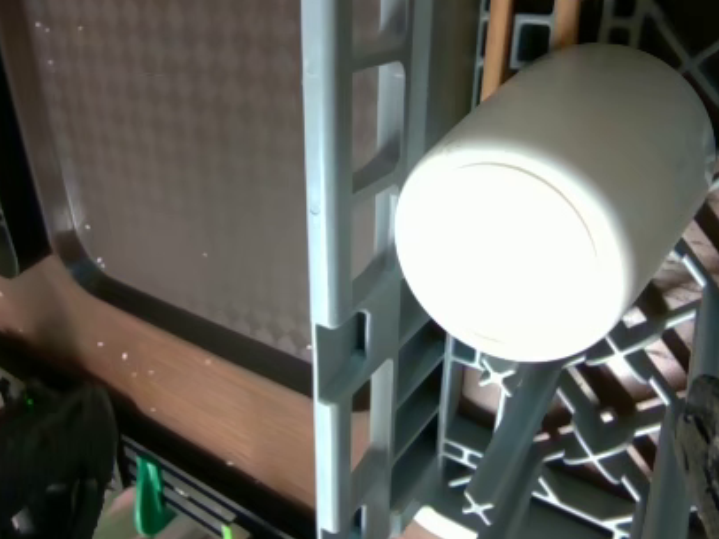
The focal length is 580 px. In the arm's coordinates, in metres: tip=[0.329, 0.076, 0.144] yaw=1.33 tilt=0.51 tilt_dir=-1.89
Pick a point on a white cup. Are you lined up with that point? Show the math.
White cup: at (551, 204)
Spot straight below the gripper: (486, 300)
Gap right in the image ≈ 0.012 m
Gap up in the image ≈ 0.026 m
Image right, in the arm's axes = (cos(yaw), sin(yaw)) = (cos(1.33), sin(1.33)) = (0.238, 0.971)
Image up, in the arm's axes = (-sin(yaw), cos(yaw)) = (-0.971, 0.238)
Move = gap right * image right + gap up * image up = 0.012 * (0.238, 0.971) + 0.026 * (-0.971, 0.238) = (-0.022, 0.018) m
Goal = tip + move = (0.329, 0.076) + (-0.022, 0.018) = (0.307, 0.094) m
Distance to move = sqrt((-0.022)^2 + 0.018^2) = 0.028 m
Lined up (within 0.02 m)? 0.028 >= 0.02, so no
